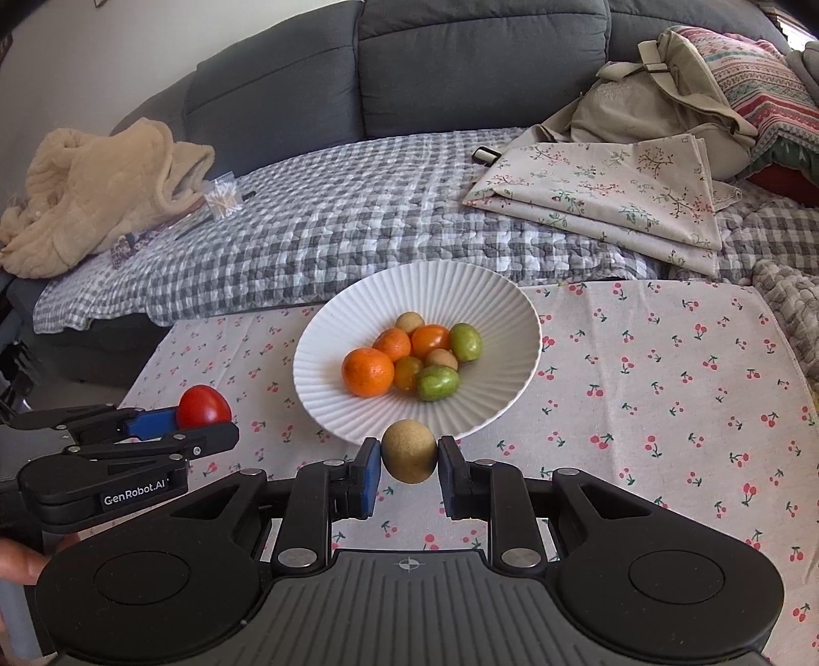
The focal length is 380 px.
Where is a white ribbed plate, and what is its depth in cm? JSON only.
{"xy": [448, 292], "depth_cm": 37.7}
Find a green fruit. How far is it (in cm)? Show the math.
Position in the image: (436, 382)
Endpoints: (416, 383), (458, 383)
Apparent size = 458 - 416 = 42 px
Actual size ≈ 3.3 cm
Distance from the camera = focal length · actual size / apparent size = 380 · 3.3 / 42 = 29.9 cm
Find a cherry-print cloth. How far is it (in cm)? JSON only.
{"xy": [672, 392], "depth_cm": 26.1}
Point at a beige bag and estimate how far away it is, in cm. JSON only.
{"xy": [666, 96], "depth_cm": 40.4}
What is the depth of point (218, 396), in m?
0.23
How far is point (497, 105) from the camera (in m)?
0.65
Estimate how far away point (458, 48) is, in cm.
61.9
